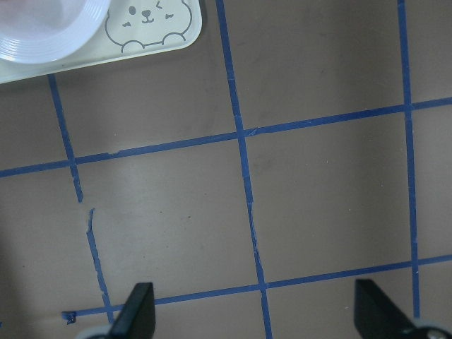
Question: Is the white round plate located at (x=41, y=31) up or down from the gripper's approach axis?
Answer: Up.

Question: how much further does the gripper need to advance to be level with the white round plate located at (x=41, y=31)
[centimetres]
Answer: 29.1 cm.

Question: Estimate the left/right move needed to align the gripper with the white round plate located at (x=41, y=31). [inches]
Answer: Left by 10.2 in.

